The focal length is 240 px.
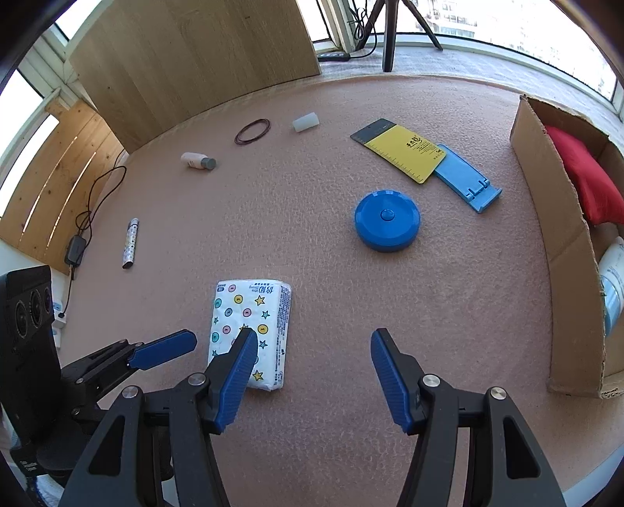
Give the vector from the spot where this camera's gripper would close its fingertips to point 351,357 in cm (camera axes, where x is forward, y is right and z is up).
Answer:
(2.5, 2.5, -2.2)

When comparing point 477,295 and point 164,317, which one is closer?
point 477,295

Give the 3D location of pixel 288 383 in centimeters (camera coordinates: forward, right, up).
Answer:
(16.0, -1.8, -8.1)

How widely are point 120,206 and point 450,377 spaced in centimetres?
56.4

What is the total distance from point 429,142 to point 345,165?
88 millimetres

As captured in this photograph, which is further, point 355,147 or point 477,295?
point 355,147

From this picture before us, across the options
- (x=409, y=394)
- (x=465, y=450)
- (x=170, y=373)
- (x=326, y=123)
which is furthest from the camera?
(x=326, y=123)

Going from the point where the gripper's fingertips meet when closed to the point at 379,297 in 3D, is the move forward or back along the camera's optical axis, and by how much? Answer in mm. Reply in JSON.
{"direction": "forward", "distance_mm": 34}

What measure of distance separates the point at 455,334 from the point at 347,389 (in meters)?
0.082

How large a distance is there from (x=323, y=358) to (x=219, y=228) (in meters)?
0.164

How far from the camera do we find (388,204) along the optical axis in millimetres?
171

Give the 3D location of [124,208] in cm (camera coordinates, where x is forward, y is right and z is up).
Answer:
(34.2, -35.8, 11.8)

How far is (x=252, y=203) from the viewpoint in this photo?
230 millimetres

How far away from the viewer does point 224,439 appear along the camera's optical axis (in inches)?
6.04

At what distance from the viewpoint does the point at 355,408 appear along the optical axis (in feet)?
0.461

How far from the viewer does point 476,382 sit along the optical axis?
12.2 centimetres

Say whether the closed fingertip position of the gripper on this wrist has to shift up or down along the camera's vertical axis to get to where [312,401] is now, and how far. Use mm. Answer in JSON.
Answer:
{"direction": "down", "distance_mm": 54}

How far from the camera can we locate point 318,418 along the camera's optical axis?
0.144 meters

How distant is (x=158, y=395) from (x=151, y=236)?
27.5 cm

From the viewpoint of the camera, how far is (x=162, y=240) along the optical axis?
0.258 metres

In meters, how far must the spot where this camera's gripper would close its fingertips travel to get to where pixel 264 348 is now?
0.039

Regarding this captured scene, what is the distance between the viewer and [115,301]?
0.256m

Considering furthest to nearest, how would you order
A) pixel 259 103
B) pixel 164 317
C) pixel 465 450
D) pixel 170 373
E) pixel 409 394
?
pixel 259 103, pixel 164 317, pixel 170 373, pixel 465 450, pixel 409 394

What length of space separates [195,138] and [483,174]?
0.427m

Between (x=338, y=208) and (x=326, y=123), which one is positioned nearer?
(x=338, y=208)

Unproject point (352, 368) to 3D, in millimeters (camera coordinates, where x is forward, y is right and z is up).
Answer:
(152, 26, -66)

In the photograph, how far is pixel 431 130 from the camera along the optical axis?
0.202 meters
